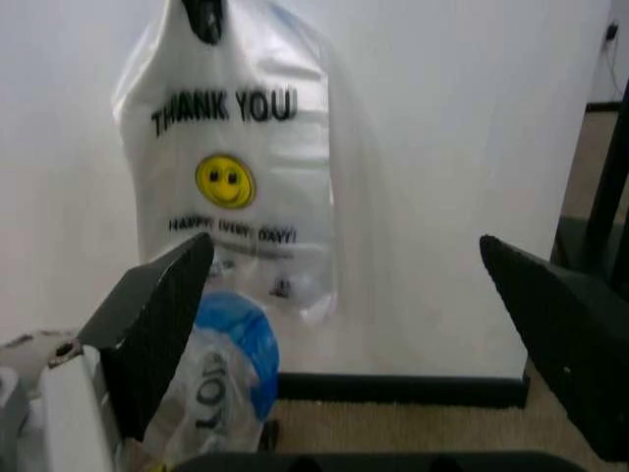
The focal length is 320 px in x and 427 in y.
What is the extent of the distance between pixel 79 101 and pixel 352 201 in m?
0.439

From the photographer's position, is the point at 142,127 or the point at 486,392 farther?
the point at 486,392

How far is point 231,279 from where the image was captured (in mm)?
541

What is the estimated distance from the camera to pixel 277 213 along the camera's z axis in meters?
0.458

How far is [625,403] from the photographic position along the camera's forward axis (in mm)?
69

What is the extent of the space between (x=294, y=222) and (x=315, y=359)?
0.812ft

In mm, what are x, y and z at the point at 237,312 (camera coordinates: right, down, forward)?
(-99, 75, 431)

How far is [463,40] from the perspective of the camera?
1.368 ft

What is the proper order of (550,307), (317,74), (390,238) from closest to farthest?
(550,307)
(317,74)
(390,238)

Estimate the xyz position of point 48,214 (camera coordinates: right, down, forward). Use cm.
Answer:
(-46.5, -3.0, 56.2)

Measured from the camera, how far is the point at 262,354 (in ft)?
1.414

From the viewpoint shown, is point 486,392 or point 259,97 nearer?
point 259,97

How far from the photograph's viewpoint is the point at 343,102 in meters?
0.455

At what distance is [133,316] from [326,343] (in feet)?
1.781

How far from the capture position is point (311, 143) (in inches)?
16.51

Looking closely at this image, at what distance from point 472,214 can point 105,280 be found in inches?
25.57

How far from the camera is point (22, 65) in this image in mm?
481

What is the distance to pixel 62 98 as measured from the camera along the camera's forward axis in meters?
0.492

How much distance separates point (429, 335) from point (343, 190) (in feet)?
0.849

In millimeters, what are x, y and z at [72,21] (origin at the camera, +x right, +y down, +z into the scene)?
(-341, -232, 454)

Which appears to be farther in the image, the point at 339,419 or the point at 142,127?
the point at 339,419

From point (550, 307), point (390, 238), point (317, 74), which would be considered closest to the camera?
point (550, 307)

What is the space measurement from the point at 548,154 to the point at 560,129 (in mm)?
28
